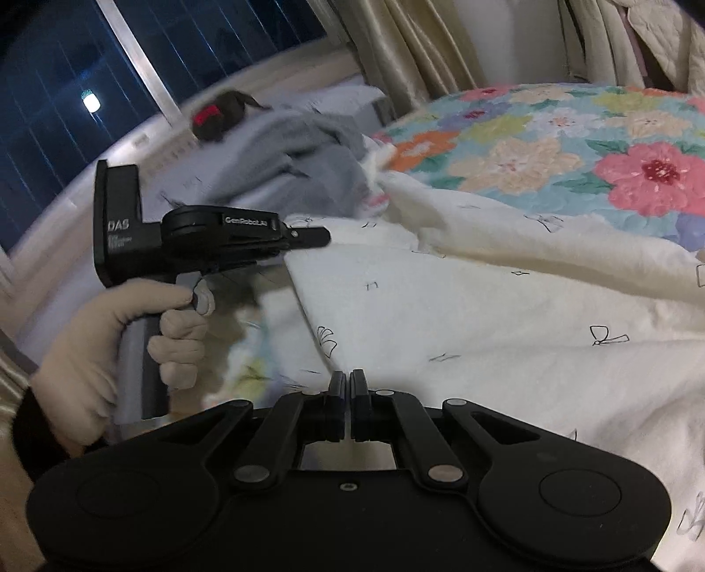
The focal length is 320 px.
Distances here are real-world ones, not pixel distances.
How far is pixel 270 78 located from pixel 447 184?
80.4cm

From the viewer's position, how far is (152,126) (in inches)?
27.23

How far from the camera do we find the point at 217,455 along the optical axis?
0.065m

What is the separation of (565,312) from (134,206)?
0.274 meters

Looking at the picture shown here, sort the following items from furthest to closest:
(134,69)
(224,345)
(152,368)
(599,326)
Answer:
(134,69), (224,345), (152,368), (599,326)

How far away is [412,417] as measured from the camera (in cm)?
8.1

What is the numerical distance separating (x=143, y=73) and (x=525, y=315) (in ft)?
3.457

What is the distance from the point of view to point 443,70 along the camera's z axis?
82.9 cm

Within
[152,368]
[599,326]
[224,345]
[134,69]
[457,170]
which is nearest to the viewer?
[599,326]

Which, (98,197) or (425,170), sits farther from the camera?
(425,170)

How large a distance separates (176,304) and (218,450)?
0.495ft

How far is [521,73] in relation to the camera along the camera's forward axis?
94.8cm

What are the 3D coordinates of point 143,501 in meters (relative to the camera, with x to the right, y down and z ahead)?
(-0.038, 0.036, 0.044)

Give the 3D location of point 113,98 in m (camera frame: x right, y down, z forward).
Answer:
(-0.664, -0.591, 0.608)

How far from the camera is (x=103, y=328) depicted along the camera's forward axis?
0.171 metres

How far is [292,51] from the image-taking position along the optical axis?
827 mm

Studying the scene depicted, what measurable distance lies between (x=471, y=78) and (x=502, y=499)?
1.240 metres

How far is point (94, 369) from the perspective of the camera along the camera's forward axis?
17.1cm

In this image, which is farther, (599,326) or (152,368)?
(152,368)

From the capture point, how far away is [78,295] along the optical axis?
67.6 cm

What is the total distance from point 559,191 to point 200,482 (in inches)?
13.70

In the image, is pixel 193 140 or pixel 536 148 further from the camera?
pixel 193 140

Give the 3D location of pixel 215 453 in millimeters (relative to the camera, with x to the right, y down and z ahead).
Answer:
(-30, 33, 64)
